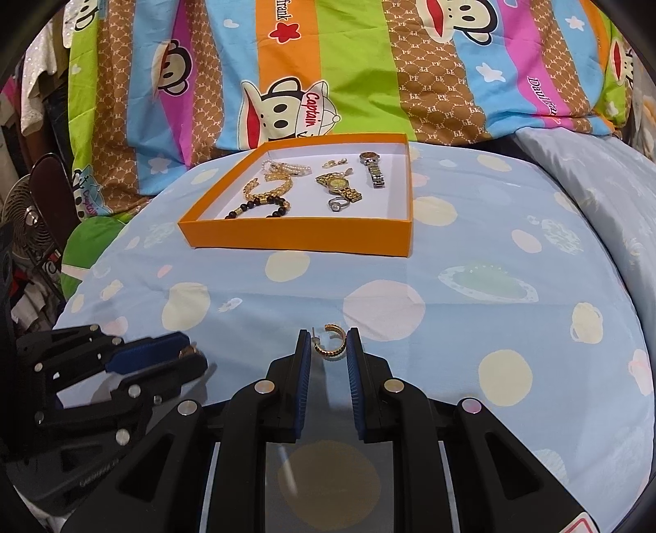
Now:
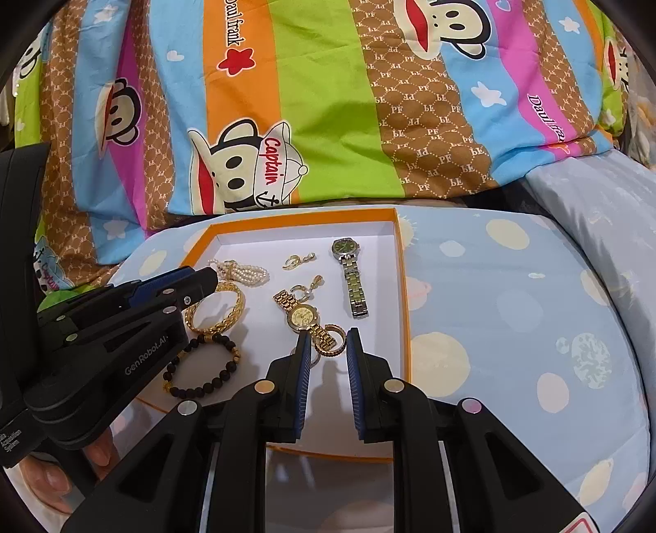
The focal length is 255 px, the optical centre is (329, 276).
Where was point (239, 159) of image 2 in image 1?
[284, 106]
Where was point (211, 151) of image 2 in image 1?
[262, 98]
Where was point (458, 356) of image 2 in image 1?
[448, 208]
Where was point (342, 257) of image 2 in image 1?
[367, 160]
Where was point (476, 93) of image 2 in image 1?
[480, 71]
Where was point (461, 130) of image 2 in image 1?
[465, 96]
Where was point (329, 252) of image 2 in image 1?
[357, 159]
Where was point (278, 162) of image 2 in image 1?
[316, 111]
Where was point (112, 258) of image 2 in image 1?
[153, 189]
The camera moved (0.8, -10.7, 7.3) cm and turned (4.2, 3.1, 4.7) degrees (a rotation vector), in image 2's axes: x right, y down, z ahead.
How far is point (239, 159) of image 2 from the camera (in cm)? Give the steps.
Match in image 1: (284, 106)
Lens distortion: too large to triangulate
Estimated depth: about 35.9 cm
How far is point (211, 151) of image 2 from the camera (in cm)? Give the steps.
Match in image 1: (262, 98)
Lens distortion: too large to triangulate
Estimated depth: about 34.5 cm
